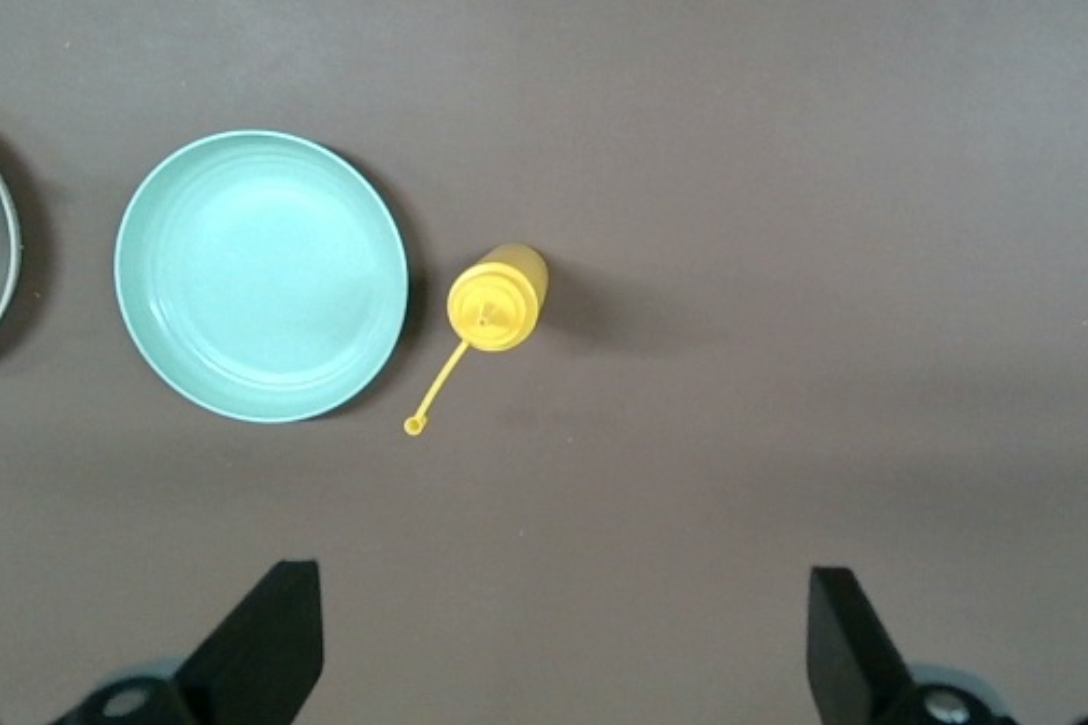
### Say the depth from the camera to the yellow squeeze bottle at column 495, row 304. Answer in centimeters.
43.1 cm.

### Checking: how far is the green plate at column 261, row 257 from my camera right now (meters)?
Close to 0.574 m.

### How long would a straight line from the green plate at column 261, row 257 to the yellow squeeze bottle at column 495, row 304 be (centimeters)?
Somewhere around 23.6 cm.

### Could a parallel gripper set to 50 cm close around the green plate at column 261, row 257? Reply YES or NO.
YES.

